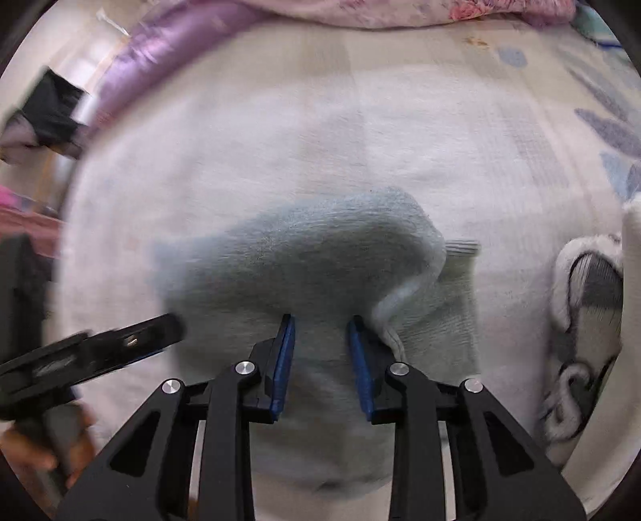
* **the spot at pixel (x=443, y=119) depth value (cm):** 20.1
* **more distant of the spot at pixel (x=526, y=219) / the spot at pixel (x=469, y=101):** spot at pixel (x=469, y=101)
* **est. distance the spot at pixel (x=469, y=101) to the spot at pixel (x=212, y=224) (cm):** 31.9
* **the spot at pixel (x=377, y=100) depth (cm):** 22.7
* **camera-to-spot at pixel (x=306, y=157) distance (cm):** 23.6
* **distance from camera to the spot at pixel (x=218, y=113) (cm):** 28.5
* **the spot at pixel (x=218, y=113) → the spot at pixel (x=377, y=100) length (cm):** 21.7
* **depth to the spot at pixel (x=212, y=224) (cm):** 25.1
